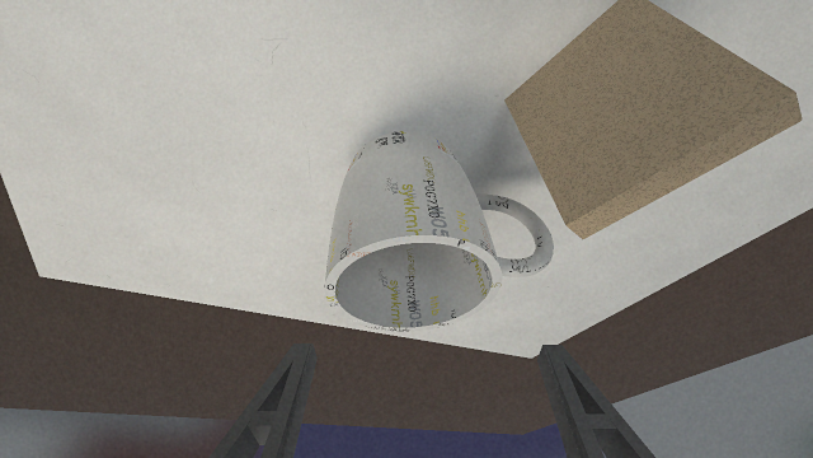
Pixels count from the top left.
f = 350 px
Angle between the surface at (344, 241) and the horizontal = 89°
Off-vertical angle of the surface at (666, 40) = 0°
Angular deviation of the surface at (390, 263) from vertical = 4°
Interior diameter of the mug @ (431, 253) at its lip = 7.7 centimetres
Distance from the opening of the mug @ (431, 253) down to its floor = 7.9 centimetres
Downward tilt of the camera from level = 41°
